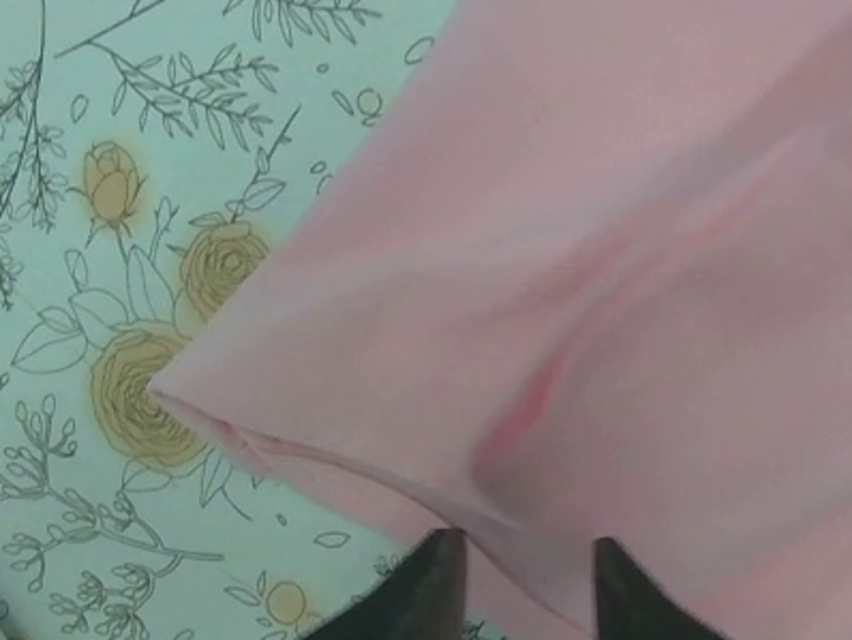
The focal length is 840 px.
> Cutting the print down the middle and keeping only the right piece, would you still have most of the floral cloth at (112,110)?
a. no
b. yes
a.
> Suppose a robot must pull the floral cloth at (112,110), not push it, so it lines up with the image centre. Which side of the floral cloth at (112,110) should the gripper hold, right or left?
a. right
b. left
a.
